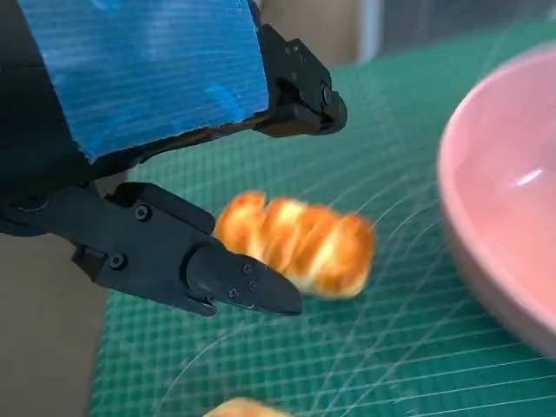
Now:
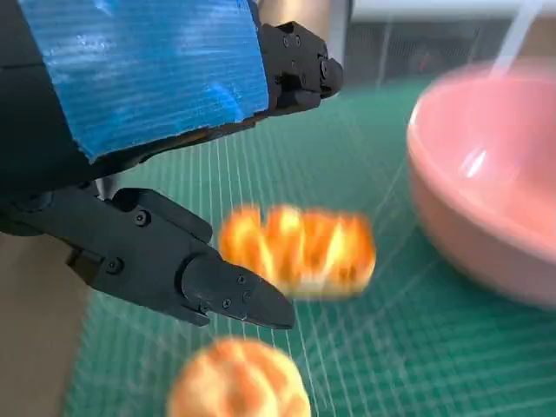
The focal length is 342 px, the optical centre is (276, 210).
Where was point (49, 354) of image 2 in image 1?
[88, 384]
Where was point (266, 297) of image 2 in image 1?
on the gripper
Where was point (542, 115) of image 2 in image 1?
out of view
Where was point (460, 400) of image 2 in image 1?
out of view
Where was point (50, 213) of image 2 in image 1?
on the gripper
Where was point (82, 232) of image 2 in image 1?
on the gripper
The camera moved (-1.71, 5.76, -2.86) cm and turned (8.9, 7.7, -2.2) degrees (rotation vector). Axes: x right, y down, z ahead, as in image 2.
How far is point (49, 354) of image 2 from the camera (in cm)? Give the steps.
Same point in image 1: (88, 384)
Lens distortion: small
With the camera's turn undone = (88, 384) rotated by (-8.9, -7.7, 2.2) degrees = (-11, 469)
Parallax in y = 469 − 354 = 115 px
Pixels from centre = 469 − 210 = 259 px
Depth = (focal length × move down − pixels from centre × move ahead) ÷ parallax = (342 × 5.76 − 259 × (-2.86)) ÷ 115 = (1969.92 − (-740.74)) ÷ 115 = 2710.66 ÷ 115 = 23.6 cm
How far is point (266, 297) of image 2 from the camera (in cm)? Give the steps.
Same point in image 1: it moves with the camera, so can't triangulate
Estimated depth ≈ 11.1 cm
